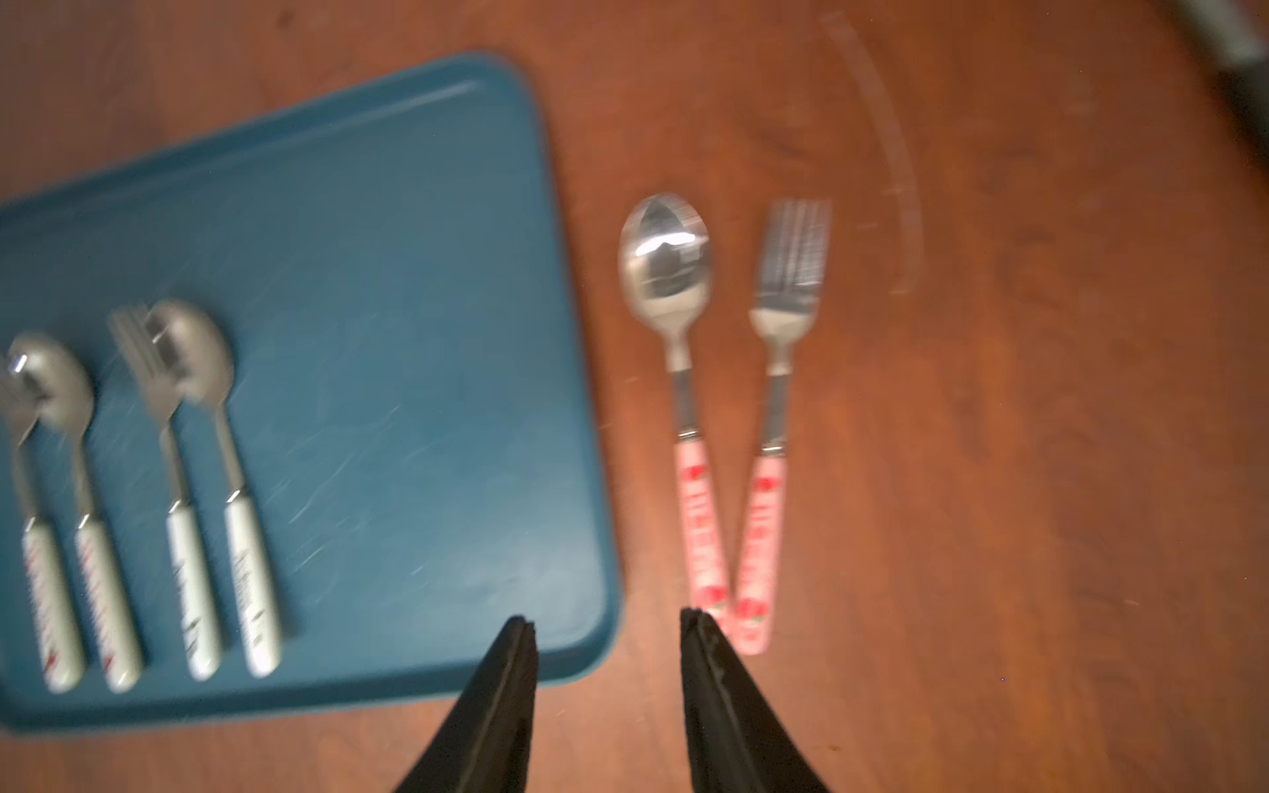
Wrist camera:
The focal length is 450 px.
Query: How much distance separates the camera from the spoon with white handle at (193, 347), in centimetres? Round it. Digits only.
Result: 23
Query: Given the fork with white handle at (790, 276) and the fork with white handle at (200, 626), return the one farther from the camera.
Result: fork with white handle at (200, 626)
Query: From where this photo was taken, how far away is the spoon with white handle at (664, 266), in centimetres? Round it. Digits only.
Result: 19
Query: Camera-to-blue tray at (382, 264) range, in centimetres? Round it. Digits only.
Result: 22
